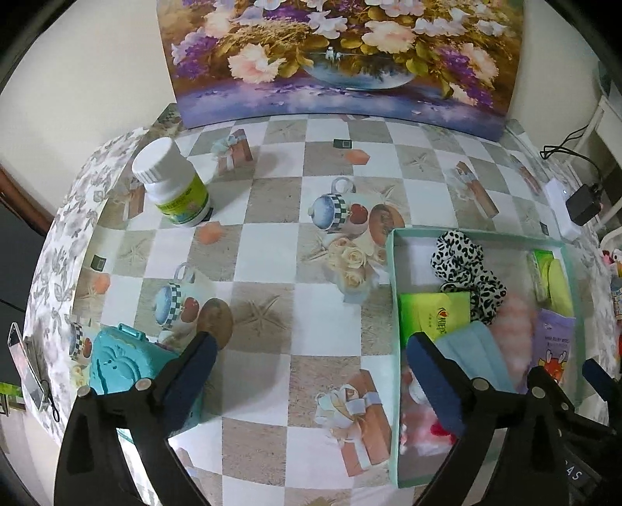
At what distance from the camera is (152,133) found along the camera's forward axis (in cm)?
32.6

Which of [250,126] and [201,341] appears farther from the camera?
[250,126]

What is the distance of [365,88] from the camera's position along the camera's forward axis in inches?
11.32

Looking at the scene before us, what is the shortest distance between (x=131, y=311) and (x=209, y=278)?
4.50 inches

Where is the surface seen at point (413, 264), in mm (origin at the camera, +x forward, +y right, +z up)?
(222, 103, 4)

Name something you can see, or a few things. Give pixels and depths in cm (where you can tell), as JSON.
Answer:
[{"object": "green tissue pack", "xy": [431, 315], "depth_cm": 17.3}, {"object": "blue face mask", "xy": [474, 350], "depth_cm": 13.8}, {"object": "white-capped bottle", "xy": [171, 183], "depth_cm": 19.5}, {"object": "teal plastic case", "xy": [120, 366], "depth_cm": 11.6}, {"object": "shallow mint-green box", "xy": [396, 363], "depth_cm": 17.6}, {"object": "flower painting", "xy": [341, 58]}]

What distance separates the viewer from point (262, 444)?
6.72 inches

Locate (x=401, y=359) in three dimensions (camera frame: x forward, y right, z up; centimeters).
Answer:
(17.4, 7.5, -7.4)

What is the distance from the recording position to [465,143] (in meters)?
0.298

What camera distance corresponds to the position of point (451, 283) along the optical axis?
0.630 ft

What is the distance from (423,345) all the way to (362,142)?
292 mm

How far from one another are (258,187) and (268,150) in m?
0.070

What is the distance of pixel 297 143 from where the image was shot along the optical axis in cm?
30.2

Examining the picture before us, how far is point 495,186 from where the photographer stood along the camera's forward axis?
260mm

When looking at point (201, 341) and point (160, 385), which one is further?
point (201, 341)

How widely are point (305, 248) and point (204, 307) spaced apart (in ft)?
0.393

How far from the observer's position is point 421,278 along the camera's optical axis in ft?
0.710

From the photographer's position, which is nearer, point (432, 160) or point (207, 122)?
point (432, 160)
